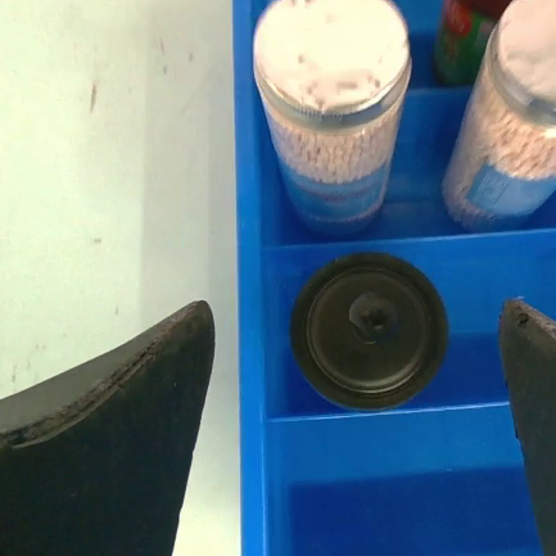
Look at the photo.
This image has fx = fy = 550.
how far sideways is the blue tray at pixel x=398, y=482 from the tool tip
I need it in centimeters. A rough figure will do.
About 2 centimeters right.
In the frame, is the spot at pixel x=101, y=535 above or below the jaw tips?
In the frame, the spot at pixel x=101, y=535 is below the jaw tips.
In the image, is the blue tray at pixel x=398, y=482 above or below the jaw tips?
In the image, the blue tray at pixel x=398, y=482 is below the jaw tips.
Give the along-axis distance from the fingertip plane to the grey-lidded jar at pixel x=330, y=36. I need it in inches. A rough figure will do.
About 4 inches.
